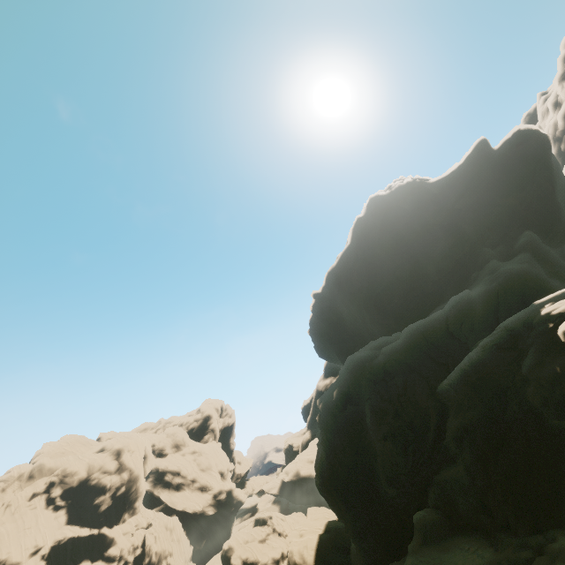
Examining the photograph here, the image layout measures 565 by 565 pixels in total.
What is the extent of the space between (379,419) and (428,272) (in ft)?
80.5

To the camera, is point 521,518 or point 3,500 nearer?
point 521,518

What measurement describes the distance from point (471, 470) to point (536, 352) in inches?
360

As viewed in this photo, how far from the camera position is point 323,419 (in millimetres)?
28938

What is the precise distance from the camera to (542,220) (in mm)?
37250

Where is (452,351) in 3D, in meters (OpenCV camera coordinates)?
(15.14, 6.17, 25.17)

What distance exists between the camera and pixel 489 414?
1811 cm

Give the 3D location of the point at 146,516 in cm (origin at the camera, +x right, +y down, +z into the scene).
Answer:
(-3238, 5564, 6706)

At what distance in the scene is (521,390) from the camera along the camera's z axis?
16266 millimetres

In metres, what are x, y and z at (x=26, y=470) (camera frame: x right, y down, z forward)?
(-60.65, 44.58, 66.81)

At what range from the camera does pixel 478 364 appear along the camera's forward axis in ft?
60.8

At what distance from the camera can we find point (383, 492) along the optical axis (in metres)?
25.8

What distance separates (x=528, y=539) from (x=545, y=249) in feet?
99.9

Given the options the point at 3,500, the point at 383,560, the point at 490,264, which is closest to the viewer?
the point at 383,560

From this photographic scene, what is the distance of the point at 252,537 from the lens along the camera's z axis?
2072 inches

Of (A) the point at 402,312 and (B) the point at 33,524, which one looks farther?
(B) the point at 33,524

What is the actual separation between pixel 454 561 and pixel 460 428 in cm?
729

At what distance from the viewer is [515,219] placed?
126 ft

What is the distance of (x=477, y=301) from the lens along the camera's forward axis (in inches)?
1075

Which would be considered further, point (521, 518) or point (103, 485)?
point (103, 485)

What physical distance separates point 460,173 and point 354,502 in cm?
4383

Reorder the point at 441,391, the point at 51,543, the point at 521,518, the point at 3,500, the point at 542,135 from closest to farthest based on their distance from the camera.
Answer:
the point at 521,518, the point at 441,391, the point at 542,135, the point at 51,543, the point at 3,500

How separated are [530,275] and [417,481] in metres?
21.9
